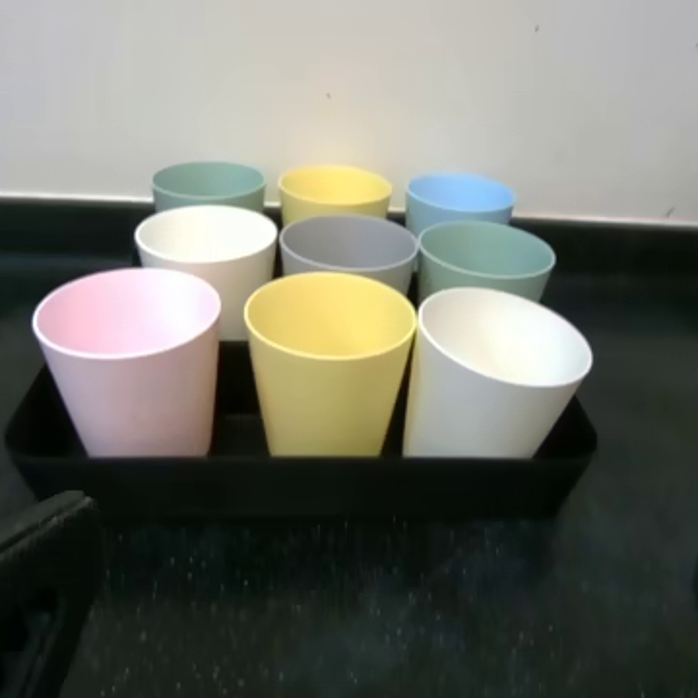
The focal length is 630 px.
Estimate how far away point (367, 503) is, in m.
0.284
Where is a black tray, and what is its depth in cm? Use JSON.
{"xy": [239, 483], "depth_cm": 26.6}
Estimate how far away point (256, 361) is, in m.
0.261
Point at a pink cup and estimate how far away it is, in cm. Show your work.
Location: (123, 326)
Endpoints: (126, 270), (126, 454)
Size in the image = 454 - 270 = 184 px
Real size ≈ 8.4 cm
Depth = focal length * real size / size in the image = 630 * 8.4 / 184 = 28.8 cm
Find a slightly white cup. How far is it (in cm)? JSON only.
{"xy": [503, 355], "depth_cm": 30.5}
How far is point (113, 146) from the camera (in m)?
0.460
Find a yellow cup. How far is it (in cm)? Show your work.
Location: (330, 320)
Endpoints: (330, 272), (330, 454)
Size in the image = 454 - 272 = 182 px
Real size ≈ 8.6 cm
Depth = focal length * real size / size in the image = 630 * 8.6 / 182 = 29.8 cm
